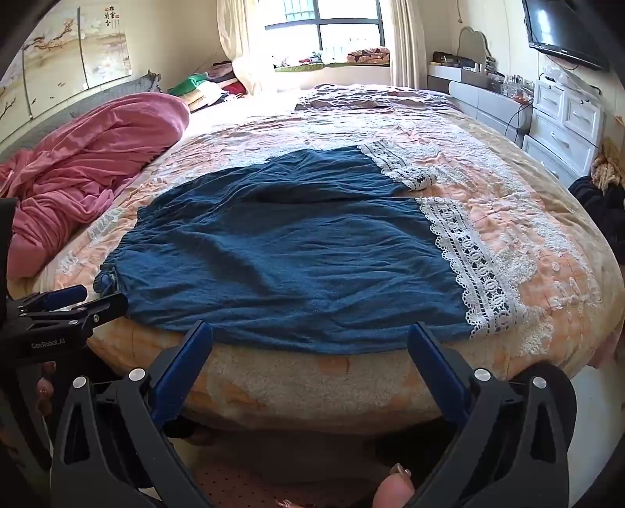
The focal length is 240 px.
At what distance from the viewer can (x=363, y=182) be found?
350mm

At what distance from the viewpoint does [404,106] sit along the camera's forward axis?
0.757 metres

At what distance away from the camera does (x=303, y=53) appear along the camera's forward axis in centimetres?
219.9

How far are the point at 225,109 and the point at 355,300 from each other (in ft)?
5.631

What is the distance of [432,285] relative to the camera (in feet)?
0.631

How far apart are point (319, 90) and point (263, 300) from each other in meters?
1.501

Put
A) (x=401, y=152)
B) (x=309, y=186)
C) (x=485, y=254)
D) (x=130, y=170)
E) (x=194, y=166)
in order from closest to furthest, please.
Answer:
(x=485, y=254) → (x=309, y=186) → (x=401, y=152) → (x=194, y=166) → (x=130, y=170)

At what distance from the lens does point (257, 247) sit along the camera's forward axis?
0.258m

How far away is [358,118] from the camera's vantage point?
0.672 metres

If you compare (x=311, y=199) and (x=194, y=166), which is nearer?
(x=311, y=199)

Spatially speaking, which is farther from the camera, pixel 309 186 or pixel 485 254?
pixel 309 186

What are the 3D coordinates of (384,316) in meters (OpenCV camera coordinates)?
(0.058, 0.047, 0.179)

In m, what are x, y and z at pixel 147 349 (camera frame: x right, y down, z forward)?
(-0.177, 0.100, 0.202)

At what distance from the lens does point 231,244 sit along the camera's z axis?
10.10 inches

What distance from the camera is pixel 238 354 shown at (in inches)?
7.41

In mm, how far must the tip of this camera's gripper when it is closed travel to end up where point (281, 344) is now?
61

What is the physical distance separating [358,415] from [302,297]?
0.379 ft

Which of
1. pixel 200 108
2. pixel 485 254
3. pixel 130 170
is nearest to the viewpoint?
pixel 485 254

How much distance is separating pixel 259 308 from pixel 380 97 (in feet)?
3.754

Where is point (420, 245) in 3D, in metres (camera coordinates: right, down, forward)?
(0.112, -0.012, 0.226)

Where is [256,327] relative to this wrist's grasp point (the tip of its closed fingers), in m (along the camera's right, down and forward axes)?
(-0.045, 0.021, 0.057)

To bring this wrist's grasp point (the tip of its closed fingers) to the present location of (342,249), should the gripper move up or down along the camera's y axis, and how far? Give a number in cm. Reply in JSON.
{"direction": "up", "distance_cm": 4.4}

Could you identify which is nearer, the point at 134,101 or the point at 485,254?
the point at 485,254

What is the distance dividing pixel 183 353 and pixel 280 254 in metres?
0.175

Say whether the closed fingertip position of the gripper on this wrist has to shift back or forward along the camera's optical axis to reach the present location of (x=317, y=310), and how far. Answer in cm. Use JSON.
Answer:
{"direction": "forward", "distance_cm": 6.0}

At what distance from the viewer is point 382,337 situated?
6.65 inches

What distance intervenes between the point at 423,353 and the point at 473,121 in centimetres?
94.1
